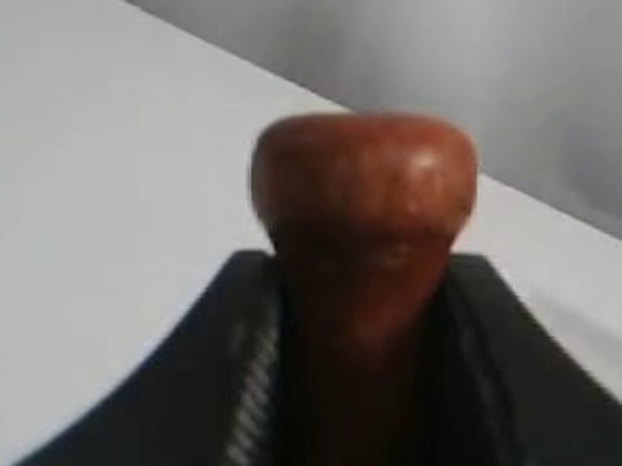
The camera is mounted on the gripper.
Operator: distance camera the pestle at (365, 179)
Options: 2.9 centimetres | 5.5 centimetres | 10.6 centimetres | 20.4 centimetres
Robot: 10.6 centimetres
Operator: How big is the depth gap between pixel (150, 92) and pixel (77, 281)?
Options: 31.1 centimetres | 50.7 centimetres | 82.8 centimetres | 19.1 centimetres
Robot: 19.1 centimetres
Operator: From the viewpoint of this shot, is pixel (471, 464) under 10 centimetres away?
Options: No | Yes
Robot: Yes
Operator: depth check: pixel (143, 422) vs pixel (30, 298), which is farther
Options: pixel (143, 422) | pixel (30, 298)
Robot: pixel (30, 298)
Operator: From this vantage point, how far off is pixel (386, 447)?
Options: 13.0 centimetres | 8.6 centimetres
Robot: 8.6 centimetres
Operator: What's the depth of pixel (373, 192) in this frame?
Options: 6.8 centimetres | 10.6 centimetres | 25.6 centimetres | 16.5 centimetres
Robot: 10.6 centimetres
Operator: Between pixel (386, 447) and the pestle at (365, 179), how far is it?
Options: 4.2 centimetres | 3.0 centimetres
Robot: 3.0 centimetres
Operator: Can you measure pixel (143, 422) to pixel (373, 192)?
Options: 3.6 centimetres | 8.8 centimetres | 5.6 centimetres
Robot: 3.6 centimetres
